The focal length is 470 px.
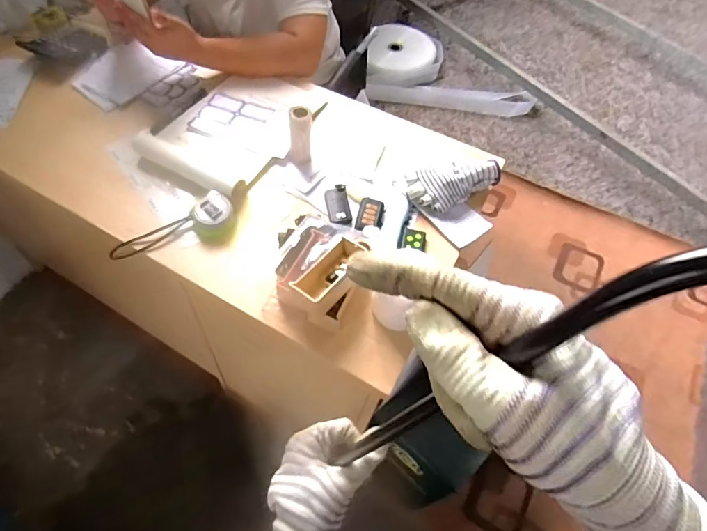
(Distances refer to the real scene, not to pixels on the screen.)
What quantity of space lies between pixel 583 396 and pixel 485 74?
2301mm

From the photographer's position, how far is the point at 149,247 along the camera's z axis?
696mm

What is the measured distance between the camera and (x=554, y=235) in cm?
172.0

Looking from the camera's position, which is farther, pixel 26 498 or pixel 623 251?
pixel 623 251

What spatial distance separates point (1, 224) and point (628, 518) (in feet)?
4.908

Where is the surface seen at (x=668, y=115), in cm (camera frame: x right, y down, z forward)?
(136.3, -66.0, 212.7)

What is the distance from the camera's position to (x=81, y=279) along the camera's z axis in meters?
1.279

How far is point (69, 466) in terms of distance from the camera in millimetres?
1160

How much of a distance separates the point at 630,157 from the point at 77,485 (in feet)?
6.870

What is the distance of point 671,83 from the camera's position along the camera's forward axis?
2.246 m

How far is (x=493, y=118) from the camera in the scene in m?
2.068

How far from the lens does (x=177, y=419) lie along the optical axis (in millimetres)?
1288

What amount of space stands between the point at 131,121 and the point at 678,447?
5.224 feet

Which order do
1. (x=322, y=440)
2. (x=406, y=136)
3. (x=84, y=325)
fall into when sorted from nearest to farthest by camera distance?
1. (x=322, y=440)
2. (x=406, y=136)
3. (x=84, y=325)

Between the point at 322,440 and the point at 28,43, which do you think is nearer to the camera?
the point at 322,440

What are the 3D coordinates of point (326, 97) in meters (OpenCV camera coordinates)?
(-0.054, -0.335, 0.909)

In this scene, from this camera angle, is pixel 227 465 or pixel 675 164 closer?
pixel 227 465

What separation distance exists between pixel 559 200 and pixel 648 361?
0.613 meters

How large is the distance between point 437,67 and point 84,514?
208.8cm

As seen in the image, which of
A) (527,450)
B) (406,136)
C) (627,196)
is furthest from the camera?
(627,196)

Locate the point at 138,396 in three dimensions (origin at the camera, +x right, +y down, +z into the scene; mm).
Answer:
(-605, 367, 1289)

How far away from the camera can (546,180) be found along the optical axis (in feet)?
6.114

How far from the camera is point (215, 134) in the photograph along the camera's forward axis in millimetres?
821
